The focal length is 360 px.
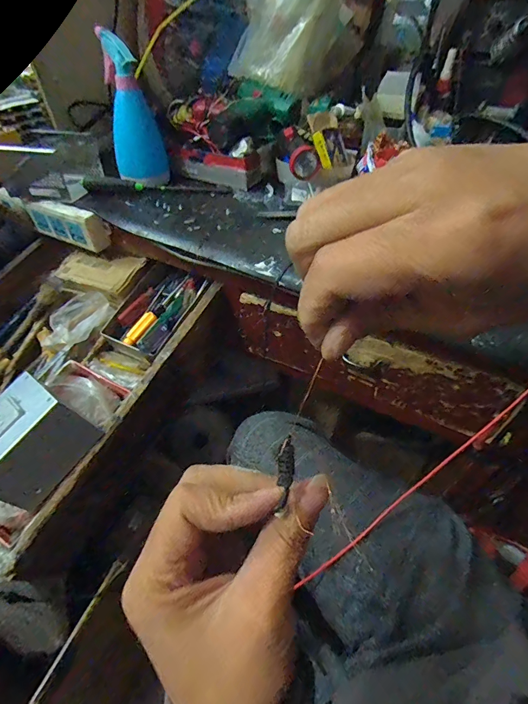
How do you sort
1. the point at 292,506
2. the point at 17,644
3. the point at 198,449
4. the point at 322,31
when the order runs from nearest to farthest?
the point at 292,506 → the point at 198,449 → the point at 17,644 → the point at 322,31

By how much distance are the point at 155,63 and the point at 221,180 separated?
1.251 feet

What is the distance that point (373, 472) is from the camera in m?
0.41

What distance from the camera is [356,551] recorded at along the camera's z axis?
39.1 centimetres

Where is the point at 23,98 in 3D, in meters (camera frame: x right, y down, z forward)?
(-0.466, -0.491, 0.700)

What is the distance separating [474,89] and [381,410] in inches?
30.50

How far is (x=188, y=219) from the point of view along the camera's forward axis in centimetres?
54.3

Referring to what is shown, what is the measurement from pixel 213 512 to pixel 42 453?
13.44 inches

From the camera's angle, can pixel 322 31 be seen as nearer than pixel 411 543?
No

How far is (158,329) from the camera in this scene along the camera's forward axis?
1.734 feet

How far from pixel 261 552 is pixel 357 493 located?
11.03 inches

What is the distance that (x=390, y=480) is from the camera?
400 mm

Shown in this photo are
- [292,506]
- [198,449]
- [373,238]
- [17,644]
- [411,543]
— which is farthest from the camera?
[17,644]

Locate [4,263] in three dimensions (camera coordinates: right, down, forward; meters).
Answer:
(-0.452, -0.153, 0.628)

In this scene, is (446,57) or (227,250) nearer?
(227,250)

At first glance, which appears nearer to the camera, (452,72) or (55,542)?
(55,542)

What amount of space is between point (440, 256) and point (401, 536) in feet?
1.20

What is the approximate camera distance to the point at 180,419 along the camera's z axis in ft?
1.60

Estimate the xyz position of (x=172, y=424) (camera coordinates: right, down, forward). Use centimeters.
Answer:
(-12.4, 9.8, 48.6)

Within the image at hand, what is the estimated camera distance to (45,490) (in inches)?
15.86

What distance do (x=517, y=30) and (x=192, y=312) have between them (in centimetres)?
79.3

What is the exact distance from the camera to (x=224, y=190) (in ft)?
1.98

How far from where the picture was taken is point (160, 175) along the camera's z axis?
62.8 centimetres
